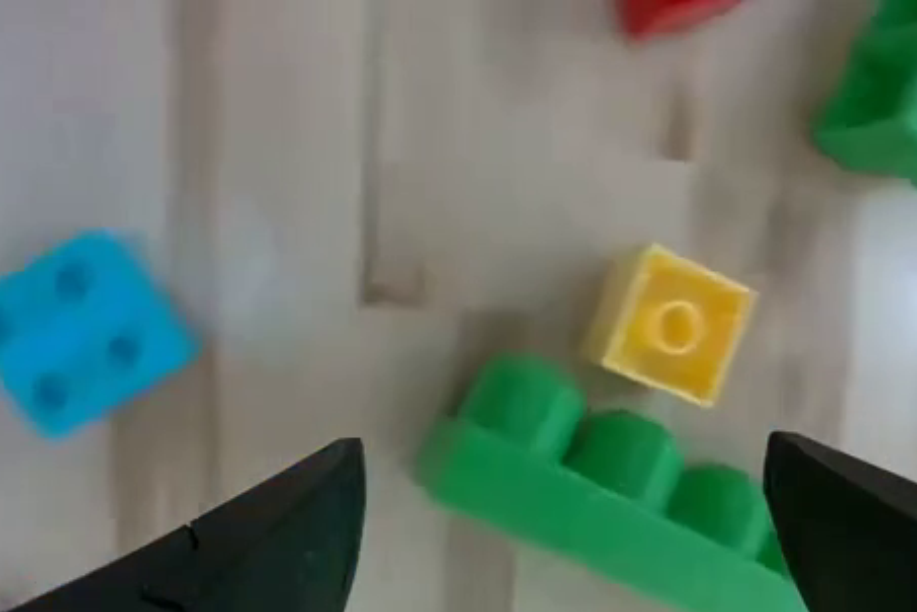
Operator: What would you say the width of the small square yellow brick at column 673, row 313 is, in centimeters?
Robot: 3.6 centimeters.
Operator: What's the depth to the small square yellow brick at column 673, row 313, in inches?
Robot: 6.5 inches.
